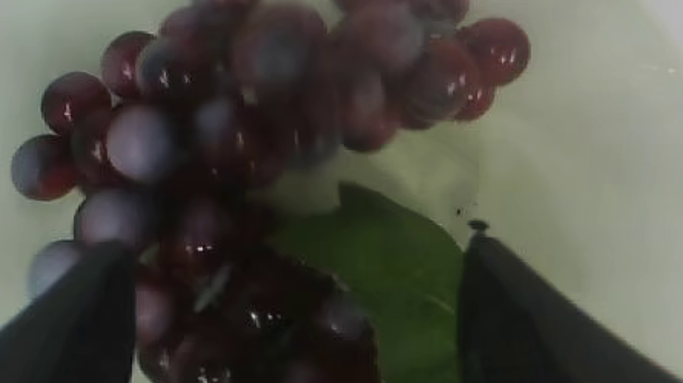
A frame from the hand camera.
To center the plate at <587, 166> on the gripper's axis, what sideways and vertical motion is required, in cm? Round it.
right by 9 centimeters; down by 3 centimeters
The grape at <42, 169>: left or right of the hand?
left
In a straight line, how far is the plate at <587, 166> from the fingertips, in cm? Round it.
15 centimeters
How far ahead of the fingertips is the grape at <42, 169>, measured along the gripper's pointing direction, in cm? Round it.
7 centimeters
